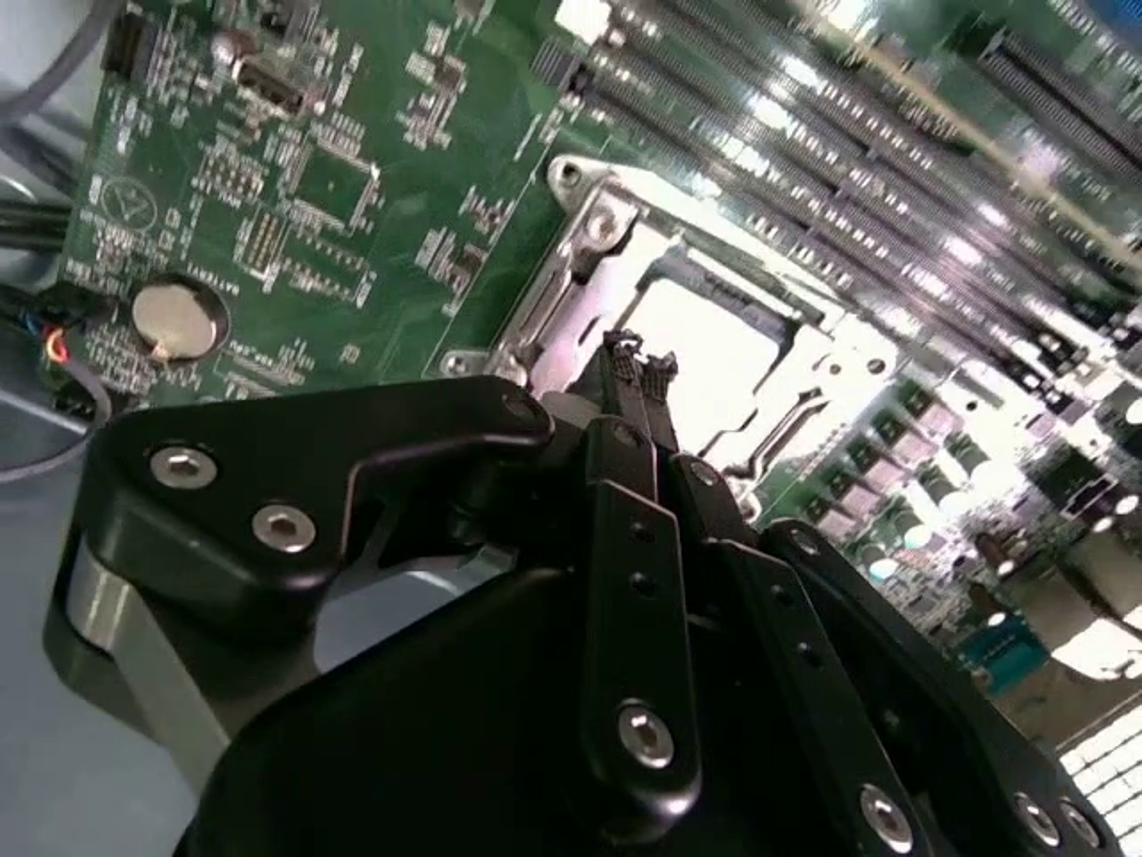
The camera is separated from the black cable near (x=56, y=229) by 17.8 centimeters.
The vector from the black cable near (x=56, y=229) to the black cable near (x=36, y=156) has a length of 1.7 centimeters.
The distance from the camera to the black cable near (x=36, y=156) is 17.1 centimeters.
